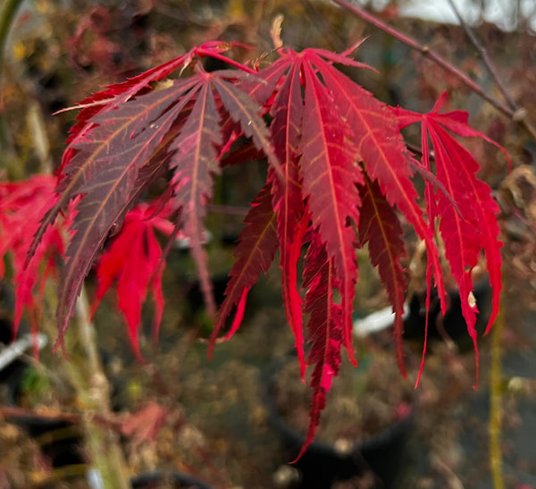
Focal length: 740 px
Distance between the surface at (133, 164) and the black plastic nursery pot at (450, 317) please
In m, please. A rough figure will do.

0.81

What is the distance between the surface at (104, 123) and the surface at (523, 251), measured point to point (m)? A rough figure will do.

0.44

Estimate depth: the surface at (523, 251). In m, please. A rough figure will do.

0.72

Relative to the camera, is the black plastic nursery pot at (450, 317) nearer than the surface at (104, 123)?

No

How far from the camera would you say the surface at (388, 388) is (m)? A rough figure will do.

1.16

